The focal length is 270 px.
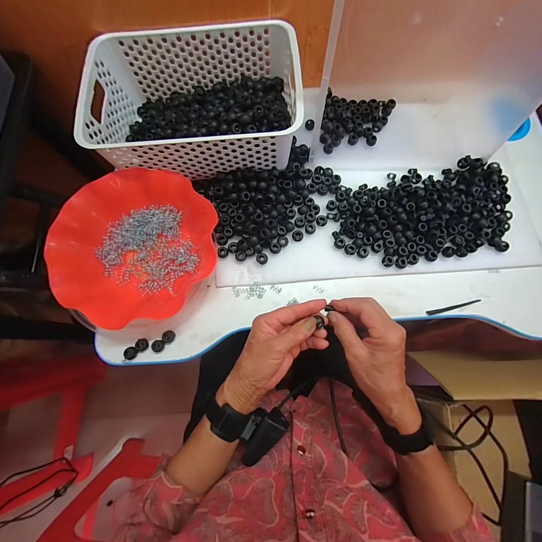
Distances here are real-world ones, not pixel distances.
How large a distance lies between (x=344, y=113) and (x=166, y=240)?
1.250ft

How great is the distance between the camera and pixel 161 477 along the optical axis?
308 mm

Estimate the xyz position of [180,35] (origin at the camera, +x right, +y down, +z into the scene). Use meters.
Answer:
(-0.139, -0.362, 0.408)

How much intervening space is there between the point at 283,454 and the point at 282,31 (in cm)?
59.7

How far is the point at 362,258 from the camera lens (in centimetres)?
41.7

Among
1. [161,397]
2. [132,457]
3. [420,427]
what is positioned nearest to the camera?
[420,427]

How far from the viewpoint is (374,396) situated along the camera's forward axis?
29.8 centimetres

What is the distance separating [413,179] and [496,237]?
6.15 inches

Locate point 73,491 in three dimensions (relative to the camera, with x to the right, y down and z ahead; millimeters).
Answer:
(-660, 734, 885)

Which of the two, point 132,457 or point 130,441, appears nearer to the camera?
point 132,457

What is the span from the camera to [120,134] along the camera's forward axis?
0.450 metres

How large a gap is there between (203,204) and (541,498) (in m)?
0.772

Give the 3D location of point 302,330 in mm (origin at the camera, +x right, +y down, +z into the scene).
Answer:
(39, 74, 331)

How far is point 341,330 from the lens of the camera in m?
0.328

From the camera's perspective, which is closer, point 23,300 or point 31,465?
point 23,300

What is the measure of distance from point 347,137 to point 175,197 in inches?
12.38

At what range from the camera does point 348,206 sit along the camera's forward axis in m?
0.433

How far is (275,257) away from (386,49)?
1.264 feet

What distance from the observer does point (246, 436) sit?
12.92 inches

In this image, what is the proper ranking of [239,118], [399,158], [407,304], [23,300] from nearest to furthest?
[239,118]
[407,304]
[399,158]
[23,300]

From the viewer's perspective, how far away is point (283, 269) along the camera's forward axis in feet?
1.362

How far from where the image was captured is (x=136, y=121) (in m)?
0.485

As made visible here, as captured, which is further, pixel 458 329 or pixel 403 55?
pixel 458 329
